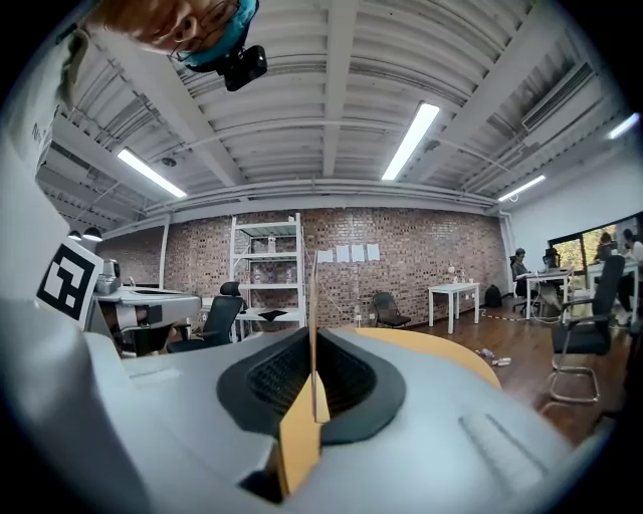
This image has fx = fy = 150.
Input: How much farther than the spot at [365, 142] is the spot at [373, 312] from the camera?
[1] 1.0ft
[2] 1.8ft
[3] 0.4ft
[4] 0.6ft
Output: 2
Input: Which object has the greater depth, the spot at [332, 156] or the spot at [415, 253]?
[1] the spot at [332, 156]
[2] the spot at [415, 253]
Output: 2
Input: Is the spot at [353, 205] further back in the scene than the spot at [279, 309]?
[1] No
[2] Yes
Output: 2
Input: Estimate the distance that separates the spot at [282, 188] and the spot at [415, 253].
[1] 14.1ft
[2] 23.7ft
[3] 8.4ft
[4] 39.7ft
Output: 3
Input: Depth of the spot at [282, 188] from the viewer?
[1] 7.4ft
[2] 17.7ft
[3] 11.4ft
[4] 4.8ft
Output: 1
